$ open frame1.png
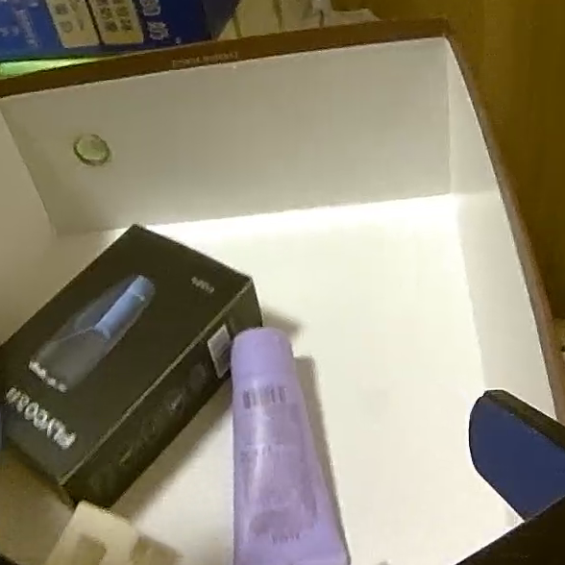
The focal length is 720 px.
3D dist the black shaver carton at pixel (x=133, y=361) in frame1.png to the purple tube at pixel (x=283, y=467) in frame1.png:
7.9 cm.
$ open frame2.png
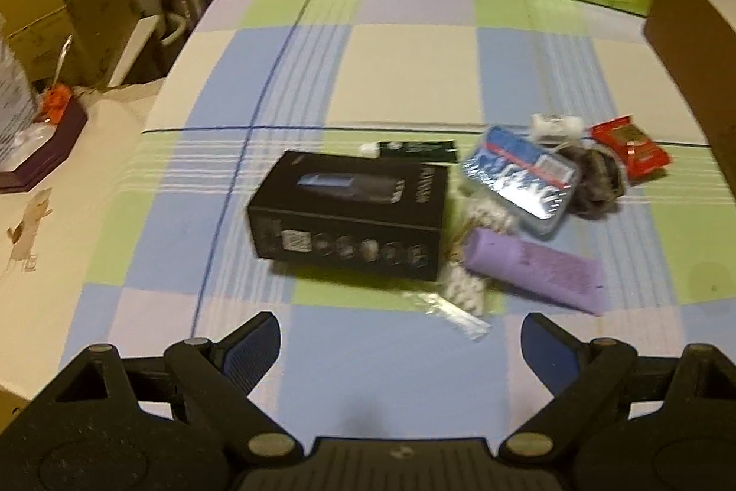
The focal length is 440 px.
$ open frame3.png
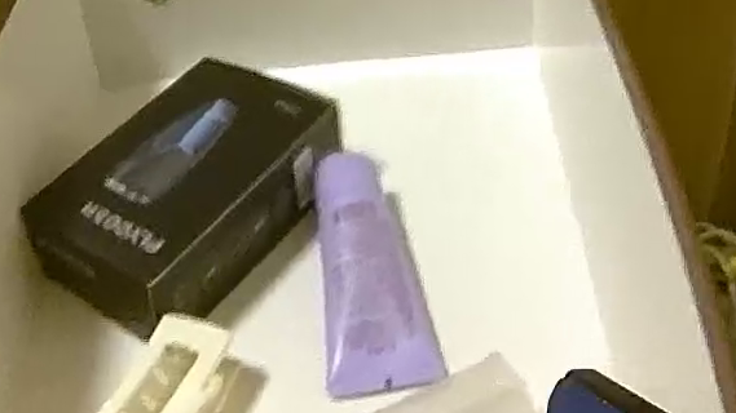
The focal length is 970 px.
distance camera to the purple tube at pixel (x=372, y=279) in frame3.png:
38.6 cm.
